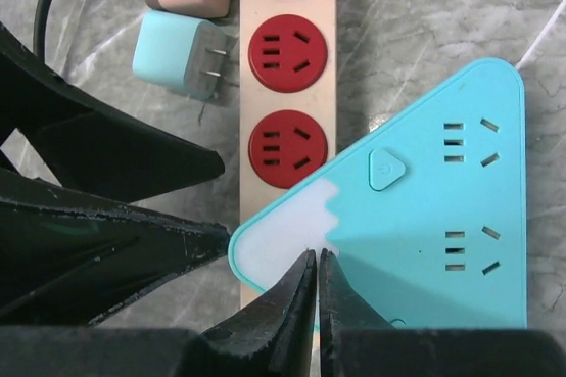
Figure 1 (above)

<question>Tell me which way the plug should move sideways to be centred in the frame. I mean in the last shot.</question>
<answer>Right.</answer>
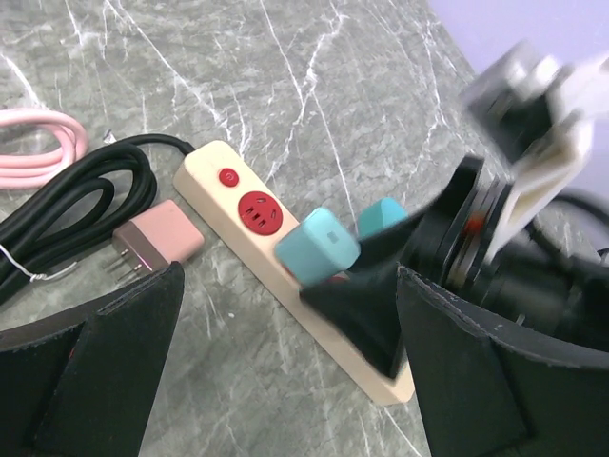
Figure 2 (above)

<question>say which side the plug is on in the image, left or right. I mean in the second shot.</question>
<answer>Left.</answer>
